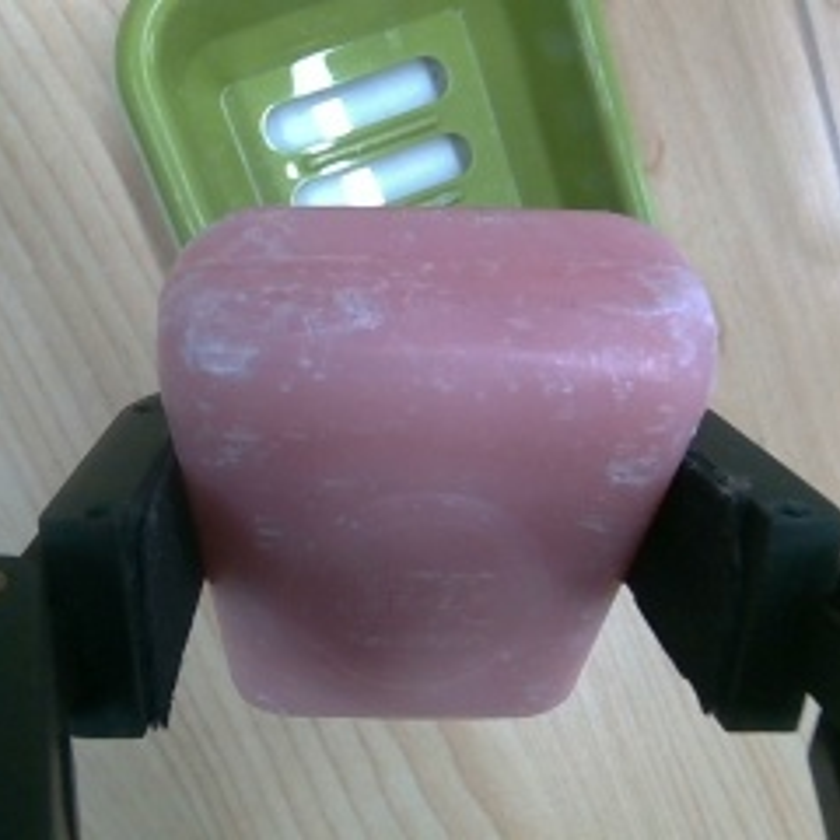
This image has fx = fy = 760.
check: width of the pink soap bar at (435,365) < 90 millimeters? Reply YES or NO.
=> YES
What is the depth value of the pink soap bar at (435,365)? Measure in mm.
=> 64 millimeters
